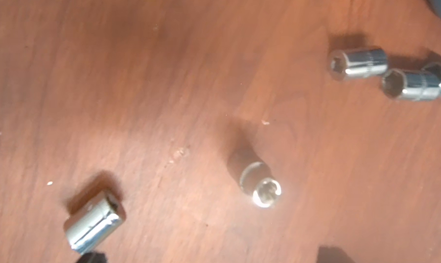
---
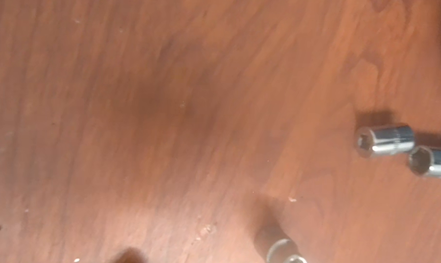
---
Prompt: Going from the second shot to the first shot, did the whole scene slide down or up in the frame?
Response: up

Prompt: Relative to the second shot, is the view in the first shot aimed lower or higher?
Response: lower

